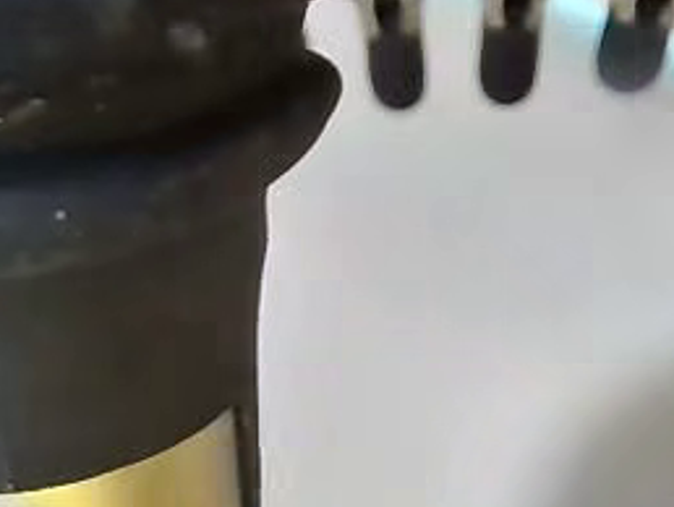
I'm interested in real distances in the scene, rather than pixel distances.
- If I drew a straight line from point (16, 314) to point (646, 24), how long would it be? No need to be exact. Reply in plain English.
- About 13 centimeters, straight-line.
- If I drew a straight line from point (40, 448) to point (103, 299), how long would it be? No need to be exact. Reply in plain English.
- About 2 centimeters, straight-line.
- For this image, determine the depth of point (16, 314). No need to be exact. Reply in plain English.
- It's about 7 centimeters away.
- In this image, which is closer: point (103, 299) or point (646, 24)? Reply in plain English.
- Point (103, 299), I think.
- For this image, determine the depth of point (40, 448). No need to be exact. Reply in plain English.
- About 8 centimeters from the camera.
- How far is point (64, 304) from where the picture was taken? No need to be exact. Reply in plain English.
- Looks like 7 centimeters.
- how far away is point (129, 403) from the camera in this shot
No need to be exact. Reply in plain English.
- Estimated at 8 centimeters.
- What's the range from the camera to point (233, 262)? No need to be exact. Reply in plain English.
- Roughly 8 centimeters from the viewpoint.
